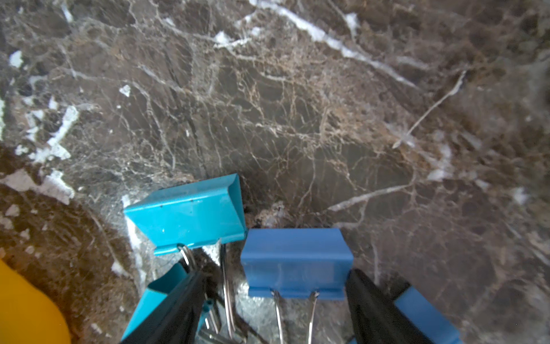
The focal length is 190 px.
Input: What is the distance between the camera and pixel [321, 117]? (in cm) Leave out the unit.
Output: 10.7
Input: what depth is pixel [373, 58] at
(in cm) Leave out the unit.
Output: 10.4
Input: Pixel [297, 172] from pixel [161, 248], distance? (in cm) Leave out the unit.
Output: 8.2
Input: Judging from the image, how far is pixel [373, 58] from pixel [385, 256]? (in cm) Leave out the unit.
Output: 10.2
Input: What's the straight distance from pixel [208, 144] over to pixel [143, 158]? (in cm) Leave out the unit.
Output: 4.0
